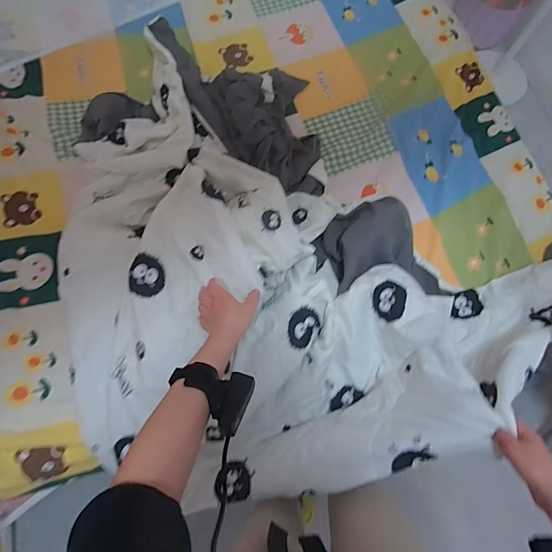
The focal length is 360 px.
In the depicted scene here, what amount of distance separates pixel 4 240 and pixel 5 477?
50.0 cm

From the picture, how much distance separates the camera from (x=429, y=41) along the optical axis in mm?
990

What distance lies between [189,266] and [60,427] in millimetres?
422

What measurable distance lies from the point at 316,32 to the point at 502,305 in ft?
3.016

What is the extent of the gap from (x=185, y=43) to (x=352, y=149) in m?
0.597

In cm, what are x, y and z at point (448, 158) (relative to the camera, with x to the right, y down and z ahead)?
(45.8, -31.3, 90.4)

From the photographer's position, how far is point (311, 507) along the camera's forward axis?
1251 millimetres

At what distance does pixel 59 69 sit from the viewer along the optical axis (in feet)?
3.330

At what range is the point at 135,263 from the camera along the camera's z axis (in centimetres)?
77.0

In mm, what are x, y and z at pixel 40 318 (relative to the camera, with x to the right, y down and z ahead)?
(-514, 85, 857)

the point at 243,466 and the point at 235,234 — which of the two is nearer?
the point at 235,234

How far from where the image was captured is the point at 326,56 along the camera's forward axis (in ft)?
3.273

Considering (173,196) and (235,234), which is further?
(173,196)

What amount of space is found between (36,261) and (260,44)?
0.843 metres

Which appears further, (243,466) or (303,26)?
(303,26)

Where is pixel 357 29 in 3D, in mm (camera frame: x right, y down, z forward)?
(247, -747, 1002)

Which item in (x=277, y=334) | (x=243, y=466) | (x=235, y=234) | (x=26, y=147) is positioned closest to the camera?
(x=235, y=234)

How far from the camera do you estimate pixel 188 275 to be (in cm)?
74.7

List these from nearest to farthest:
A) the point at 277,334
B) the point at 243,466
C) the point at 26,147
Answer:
the point at 277,334 < the point at 243,466 < the point at 26,147

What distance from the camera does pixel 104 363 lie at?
2.624ft

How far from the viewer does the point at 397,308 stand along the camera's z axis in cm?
73.3

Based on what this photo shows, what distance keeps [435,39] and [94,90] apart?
102.6cm

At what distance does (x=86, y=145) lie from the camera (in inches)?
35.53
